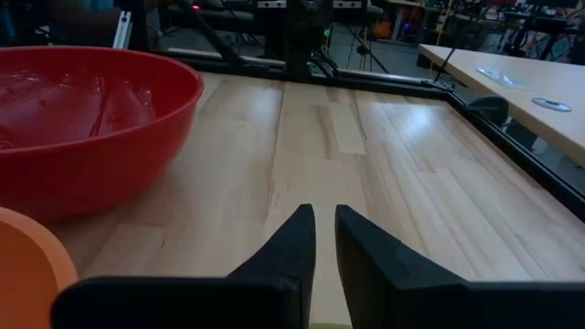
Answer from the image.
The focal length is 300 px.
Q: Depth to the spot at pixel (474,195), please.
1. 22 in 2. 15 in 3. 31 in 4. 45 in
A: 2.
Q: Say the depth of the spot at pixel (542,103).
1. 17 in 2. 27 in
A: 2.
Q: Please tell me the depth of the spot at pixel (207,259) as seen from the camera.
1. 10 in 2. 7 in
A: 1.
